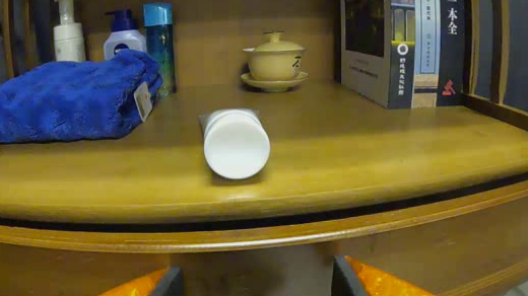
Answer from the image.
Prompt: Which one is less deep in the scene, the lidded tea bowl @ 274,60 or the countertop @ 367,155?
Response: Should be the countertop.

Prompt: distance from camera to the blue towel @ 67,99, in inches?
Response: I'd estimate 10in.

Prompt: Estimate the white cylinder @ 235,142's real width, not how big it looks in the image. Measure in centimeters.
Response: About 4cm across.

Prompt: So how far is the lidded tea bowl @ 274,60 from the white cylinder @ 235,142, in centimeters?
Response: The distance is about 25cm.

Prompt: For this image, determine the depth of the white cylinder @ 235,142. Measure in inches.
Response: Around 7in.

